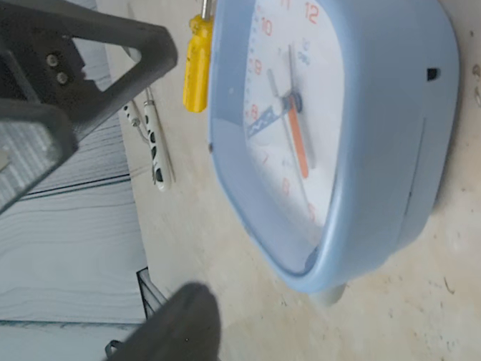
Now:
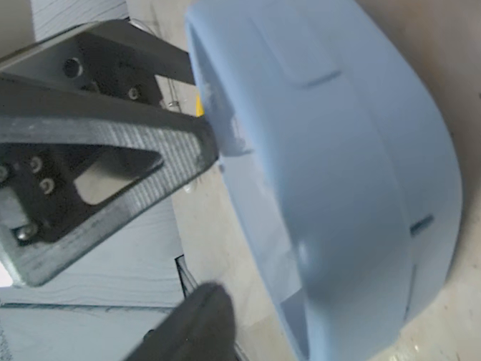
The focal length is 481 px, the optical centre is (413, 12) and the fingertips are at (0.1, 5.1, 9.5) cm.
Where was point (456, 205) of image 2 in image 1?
[450, 125]
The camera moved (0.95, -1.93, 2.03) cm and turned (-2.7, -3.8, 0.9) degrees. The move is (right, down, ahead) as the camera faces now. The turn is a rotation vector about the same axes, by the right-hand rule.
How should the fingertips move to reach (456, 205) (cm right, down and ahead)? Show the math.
Match in image 1: (450, 125)
Lens distortion: small
With the camera's turn undone = (450, 125) rotated by (2.7, 3.8, -0.9) degrees = (483, 101)
Disparity in y = 101 − 205 = -104 px
Pixels from centre = 101 − 12 = 89 px
Depth = (focal length × move down − pixels from centre × move ahead) / disparity = (481 × (-1.93) − 89 × 2.03) / (-104) = (-928.33 − 180.67) / (-104) = -1109 / (-104) = 10.7 cm
Right of the camera ≈ 1.0 cm
Down from the camera ≈ 4.0 cm
From the fingertips = (right, down, depth) − fingertips = (1.0, 4.0, 10.7) − (0.1, 5.1, 9.5) = (0.9, -1.1, 1.2) cm
Between the fingers? no
